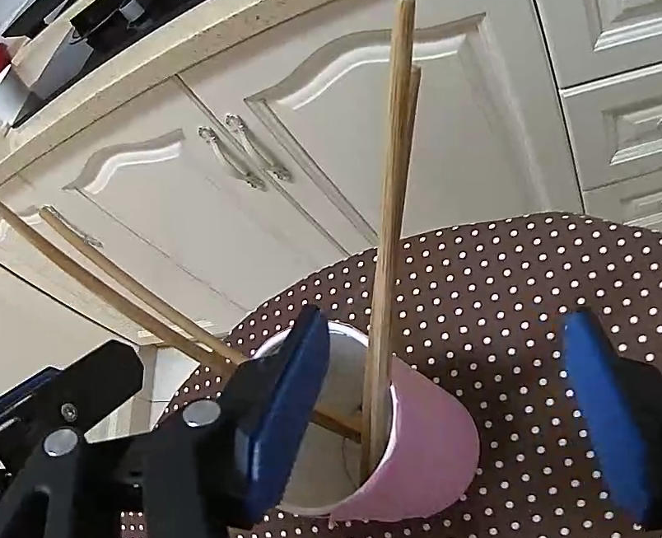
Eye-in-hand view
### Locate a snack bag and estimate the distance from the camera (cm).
not found

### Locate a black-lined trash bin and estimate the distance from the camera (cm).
black-lined trash bin not visible

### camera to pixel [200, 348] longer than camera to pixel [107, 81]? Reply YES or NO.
NO

